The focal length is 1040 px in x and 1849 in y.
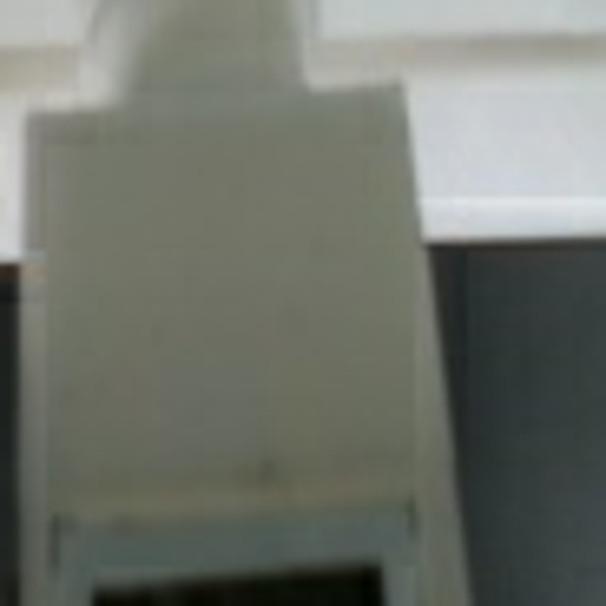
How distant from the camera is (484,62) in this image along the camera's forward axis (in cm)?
13.8

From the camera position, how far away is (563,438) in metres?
0.230

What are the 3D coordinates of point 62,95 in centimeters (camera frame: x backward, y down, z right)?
(-13.6, -1.6, -3.2)

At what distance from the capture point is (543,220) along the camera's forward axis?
15.3 cm

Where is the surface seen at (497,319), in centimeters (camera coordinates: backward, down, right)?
(-21.0, 0.1, 3.7)

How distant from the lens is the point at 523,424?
227mm

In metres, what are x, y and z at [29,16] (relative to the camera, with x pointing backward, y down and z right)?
(-0.134, -0.021, -0.036)

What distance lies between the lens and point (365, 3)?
0.133m

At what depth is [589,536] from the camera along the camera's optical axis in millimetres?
248

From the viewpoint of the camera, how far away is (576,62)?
14.0 centimetres

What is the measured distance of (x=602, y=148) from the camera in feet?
0.483

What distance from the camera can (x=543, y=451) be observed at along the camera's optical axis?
232mm
